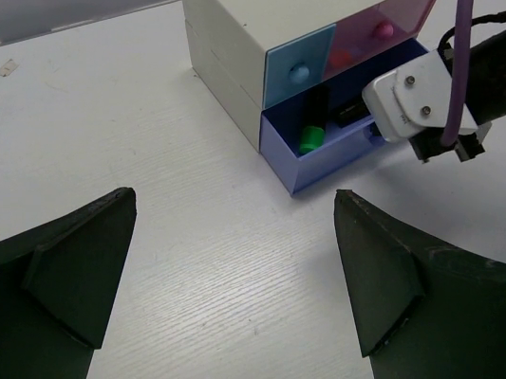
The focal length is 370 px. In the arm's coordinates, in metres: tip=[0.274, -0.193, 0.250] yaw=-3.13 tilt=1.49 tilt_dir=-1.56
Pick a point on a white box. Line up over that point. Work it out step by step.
White box: at (290, 4)
Going straight down, the gripper lands at: (231, 318)
Error right in the picture ~ 0.047 m
Error up in the picture ~ 0.241 m
Picture right, in the arm's axes = (cos(yaw), sin(yaw)) = (cos(-3.13), sin(-3.13)) = (-1.000, -0.012)
Picture up, in the arm's axes = (-sin(yaw), cos(yaw)) = (0.012, -1.000)
Move = error right * picture right + error up * picture up = 0.047 * (-1.000, -0.012) + 0.241 * (0.012, -1.000) = (-0.044, -0.242) m
New position = tip + move = (0.274, -0.193) + (-0.044, -0.242) = (0.230, -0.435) m
Distance to move = sqrt((-0.044)**2 + (-0.242)**2) = 0.246 m
Lined up already (within 0.02 m)? 0.246 >= 0.02, so no
